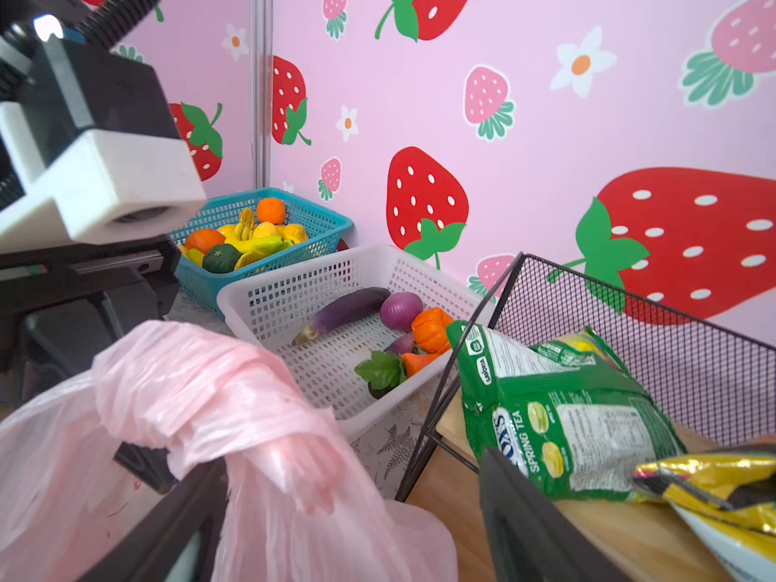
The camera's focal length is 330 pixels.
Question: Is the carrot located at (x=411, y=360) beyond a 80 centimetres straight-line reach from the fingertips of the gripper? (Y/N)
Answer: N

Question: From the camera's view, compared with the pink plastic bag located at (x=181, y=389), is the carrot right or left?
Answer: right

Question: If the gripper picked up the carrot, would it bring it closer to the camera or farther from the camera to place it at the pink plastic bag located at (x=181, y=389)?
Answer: closer

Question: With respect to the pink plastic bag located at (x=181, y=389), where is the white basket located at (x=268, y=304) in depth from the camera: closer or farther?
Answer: farther

